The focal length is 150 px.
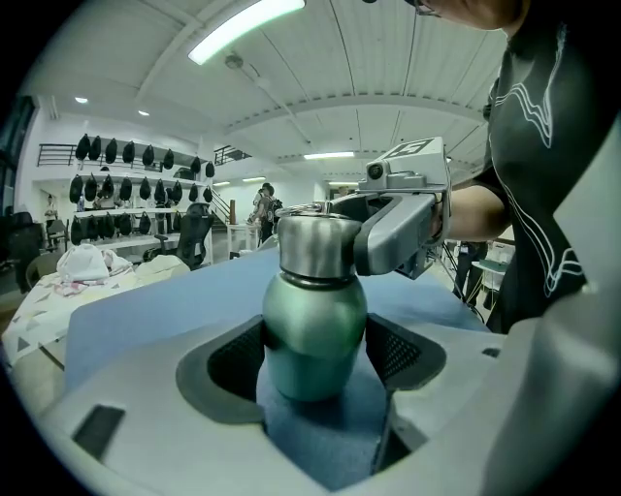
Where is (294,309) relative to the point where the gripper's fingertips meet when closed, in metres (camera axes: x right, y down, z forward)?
(-0.018, -0.018, -0.032)

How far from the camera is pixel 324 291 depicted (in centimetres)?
7.8

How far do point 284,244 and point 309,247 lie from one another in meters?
0.017

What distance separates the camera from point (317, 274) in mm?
78

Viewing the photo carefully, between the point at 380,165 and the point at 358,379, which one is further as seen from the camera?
the point at 380,165

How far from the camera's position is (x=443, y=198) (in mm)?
109

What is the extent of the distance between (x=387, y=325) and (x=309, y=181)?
5018 mm

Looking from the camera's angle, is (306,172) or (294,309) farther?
(306,172)

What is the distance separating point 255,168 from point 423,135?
491.0 centimetres

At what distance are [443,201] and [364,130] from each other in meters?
3.468

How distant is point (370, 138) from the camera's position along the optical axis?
2.713 metres

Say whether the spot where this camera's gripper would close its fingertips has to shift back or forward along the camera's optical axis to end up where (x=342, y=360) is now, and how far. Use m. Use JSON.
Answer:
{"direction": "back", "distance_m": 0.030}

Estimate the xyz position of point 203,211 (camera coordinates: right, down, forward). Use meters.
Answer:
(-1.262, -0.398, 1.436)

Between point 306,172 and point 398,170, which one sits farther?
point 306,172

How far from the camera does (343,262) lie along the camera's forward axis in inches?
3.30

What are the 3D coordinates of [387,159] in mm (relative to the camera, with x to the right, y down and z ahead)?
(86, -100, 143)

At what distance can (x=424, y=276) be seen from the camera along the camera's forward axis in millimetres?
351

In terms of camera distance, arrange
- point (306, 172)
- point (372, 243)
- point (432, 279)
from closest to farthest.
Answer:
point (372, 243) → point (432, 279) → point (306, 172)

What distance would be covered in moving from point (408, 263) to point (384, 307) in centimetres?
11.2

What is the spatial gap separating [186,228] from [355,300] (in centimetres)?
187.5

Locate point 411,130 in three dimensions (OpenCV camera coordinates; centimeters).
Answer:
(195.5, -229.2, 209.6)

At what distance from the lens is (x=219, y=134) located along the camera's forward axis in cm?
226.5

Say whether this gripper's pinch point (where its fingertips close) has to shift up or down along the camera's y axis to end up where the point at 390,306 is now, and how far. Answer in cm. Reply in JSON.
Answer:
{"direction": "down", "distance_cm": 5.1}

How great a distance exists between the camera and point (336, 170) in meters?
4.438

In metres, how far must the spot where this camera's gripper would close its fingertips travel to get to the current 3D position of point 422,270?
0.142

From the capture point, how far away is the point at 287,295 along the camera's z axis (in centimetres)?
8.1

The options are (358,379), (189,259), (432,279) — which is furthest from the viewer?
(189,259)
